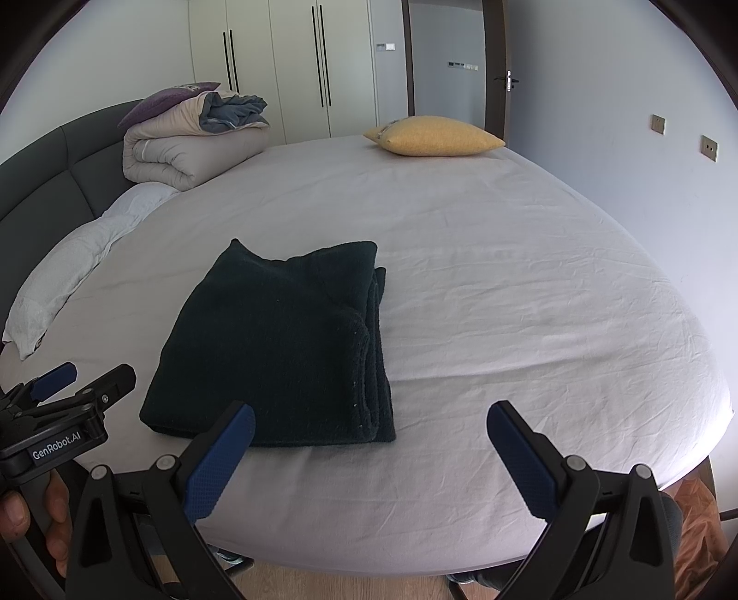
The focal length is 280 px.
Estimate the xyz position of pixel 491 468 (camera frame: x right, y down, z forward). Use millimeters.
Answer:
(90, 110, 177)

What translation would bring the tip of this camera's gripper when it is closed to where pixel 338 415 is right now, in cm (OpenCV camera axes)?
(-2.4, 3.1, 6.2)

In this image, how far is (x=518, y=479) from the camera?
0.08 meters

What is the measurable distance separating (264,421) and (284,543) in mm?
95

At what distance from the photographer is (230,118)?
93.4 cm

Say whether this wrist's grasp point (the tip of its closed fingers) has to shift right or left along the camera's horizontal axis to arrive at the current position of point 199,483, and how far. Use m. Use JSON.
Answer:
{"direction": "left", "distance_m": 0.051}

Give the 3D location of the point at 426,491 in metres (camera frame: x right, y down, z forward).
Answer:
(0.039, 0.121, 0.172)

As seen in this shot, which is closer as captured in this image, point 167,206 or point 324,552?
point 324,552

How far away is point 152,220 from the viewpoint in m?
0.74

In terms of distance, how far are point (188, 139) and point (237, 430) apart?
4.395ft

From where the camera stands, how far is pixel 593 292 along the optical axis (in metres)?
0.30

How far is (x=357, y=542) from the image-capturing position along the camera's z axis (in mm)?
149

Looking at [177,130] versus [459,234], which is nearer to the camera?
[459,234]

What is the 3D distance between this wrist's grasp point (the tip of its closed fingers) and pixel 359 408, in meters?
0.07

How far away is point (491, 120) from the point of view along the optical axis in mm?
2083

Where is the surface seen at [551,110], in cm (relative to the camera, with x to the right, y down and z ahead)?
(130.4, -151.6, 130.2)

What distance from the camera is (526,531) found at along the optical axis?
5.32 inches

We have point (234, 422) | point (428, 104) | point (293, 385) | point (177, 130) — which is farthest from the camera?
point (428, 104)

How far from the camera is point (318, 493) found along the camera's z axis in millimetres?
176

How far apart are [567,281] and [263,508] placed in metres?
0.43

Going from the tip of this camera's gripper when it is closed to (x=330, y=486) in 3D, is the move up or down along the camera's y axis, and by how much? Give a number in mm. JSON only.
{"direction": "down", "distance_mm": 84}

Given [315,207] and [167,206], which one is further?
[167,206]

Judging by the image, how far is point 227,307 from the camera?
277 millimetres

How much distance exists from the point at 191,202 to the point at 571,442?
1.11 metres

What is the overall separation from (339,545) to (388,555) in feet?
0.11

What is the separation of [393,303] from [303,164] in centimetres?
83.9

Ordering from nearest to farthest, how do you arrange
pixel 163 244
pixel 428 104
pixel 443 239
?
1. pixel 443 239
2. pixel 163 244
3. pixel 428 104
